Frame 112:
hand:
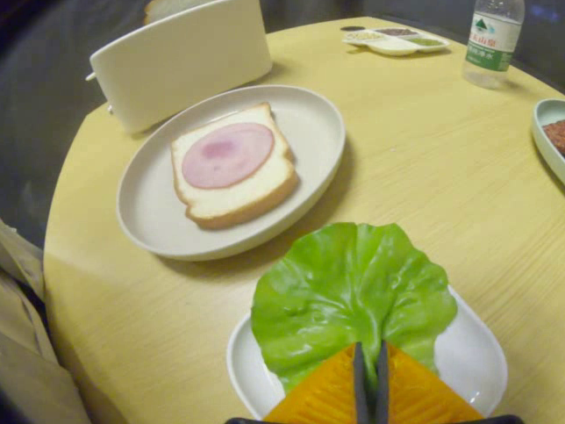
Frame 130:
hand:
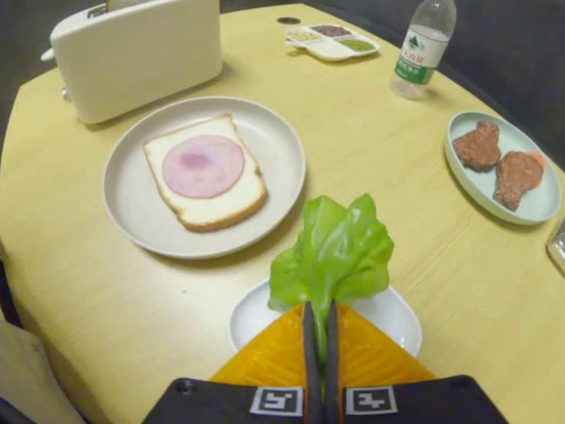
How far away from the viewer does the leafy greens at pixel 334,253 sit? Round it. 15 cm
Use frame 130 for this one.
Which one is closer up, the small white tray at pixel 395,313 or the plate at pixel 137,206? the small white tray
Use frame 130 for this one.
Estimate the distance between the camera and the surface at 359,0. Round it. 55 cm
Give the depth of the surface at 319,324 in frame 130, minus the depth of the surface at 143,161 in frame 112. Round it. -14 cm
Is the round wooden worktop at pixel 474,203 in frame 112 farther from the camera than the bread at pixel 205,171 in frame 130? no
